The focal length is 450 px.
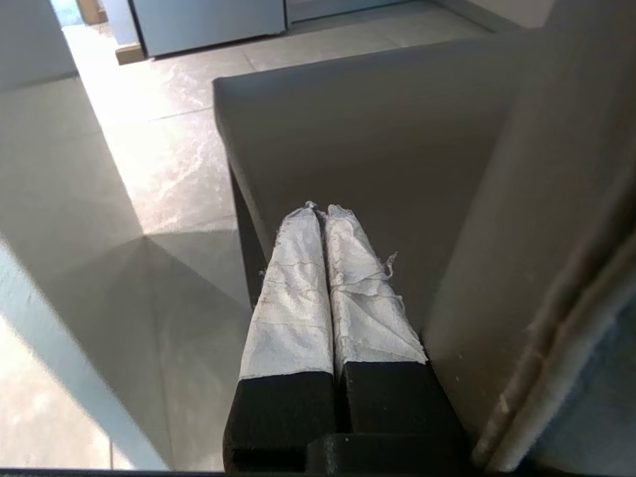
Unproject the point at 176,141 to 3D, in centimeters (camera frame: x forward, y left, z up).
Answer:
(149.7, 48.4, 33.2)

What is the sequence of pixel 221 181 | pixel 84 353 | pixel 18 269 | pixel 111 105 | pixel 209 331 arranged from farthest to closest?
pixel 111 105, pixel 221 181, pixel 209 331, pixel 84 353, pixel 18 269

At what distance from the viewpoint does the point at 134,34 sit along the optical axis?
1863 mm

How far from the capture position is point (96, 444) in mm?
742

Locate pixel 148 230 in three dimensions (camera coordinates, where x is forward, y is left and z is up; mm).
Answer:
(1163, 454, 20)

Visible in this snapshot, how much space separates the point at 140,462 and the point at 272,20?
1.90 metres

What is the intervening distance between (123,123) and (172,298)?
91.2cm

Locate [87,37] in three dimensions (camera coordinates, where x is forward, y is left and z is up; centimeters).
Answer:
(227.0, 122.2, 106.8)

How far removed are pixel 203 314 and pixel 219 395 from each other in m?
0.20

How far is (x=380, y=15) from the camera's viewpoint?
2382 millimetres

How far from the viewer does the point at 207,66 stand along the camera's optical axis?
1962mm

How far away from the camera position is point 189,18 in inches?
72.83

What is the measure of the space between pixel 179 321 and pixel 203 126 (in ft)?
2.81

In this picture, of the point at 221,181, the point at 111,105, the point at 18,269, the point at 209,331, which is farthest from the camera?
the point at 111,105

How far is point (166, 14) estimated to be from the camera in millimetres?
1802

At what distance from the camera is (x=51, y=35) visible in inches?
27.44

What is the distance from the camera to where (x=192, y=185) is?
1.32 m

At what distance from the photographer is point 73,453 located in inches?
28.73

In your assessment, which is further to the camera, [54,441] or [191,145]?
[191,145]

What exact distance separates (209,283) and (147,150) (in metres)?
0.66

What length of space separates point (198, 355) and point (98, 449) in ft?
0.79

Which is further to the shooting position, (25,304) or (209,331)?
(209,331)
